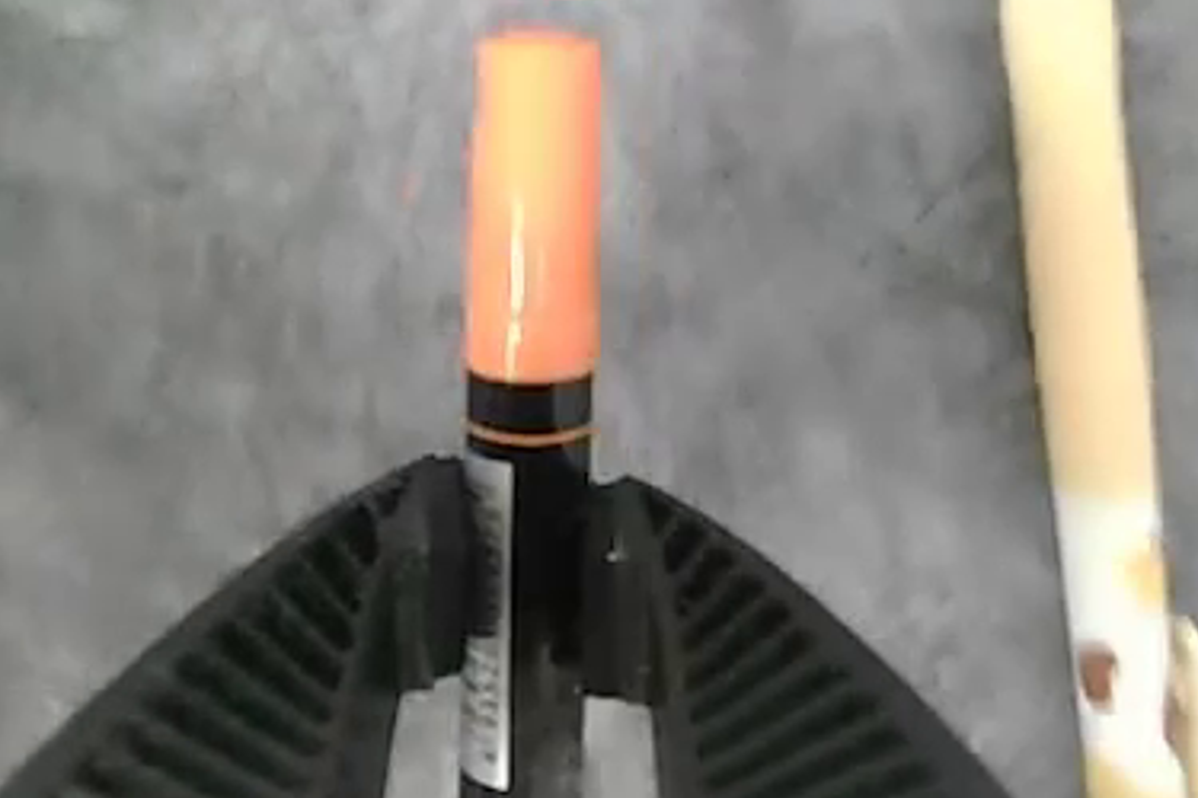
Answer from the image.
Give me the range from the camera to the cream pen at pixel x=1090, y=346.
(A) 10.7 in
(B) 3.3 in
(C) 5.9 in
(C) 5.9 in

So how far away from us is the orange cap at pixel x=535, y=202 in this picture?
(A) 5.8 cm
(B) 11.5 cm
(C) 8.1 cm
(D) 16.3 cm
(B) 11.5 cm

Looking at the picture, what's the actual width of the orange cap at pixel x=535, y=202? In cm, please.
1.1 cm

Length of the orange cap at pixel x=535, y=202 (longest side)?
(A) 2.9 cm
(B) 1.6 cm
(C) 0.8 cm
(A) 2.9 cm

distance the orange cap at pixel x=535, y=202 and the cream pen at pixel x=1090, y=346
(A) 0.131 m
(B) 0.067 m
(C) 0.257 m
(B) 0.067 m

